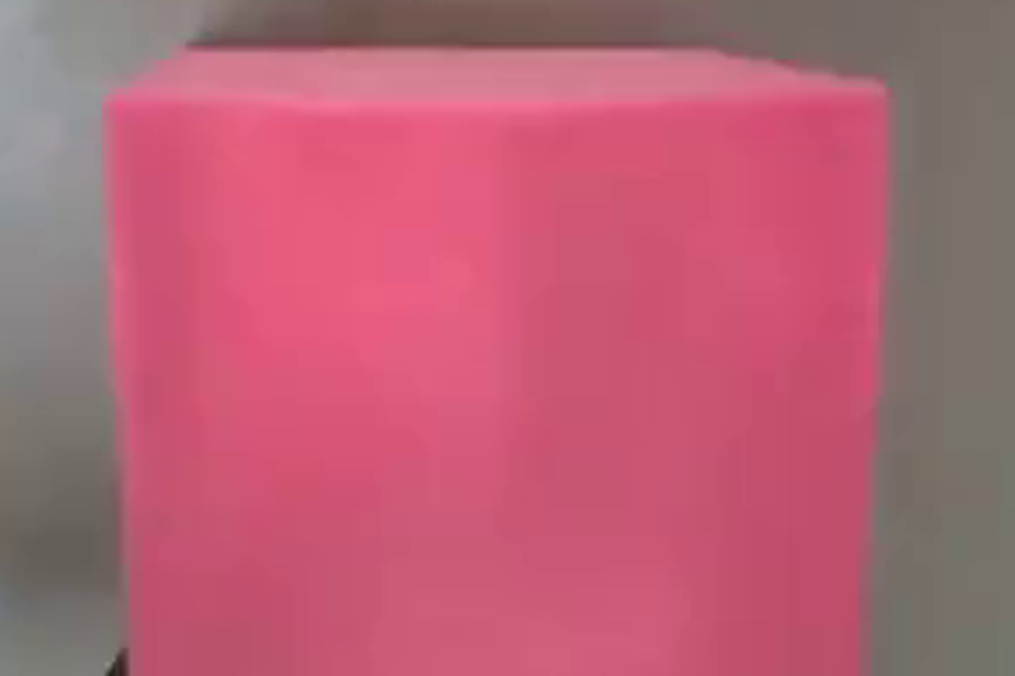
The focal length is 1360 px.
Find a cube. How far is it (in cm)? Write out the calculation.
Location: (498, 330)
Edges: (124, 441), (869, 441)
Apparent size = 869 − 124 = 745 px
Physical size ≈ 5.9 cm
Distance from the camera = focal length × physical size ÷ apparent size = 1360 × 5.9 ÷ 745 = 10.8 cm
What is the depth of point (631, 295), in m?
0.106
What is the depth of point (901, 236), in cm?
17.4
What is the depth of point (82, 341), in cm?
15.7
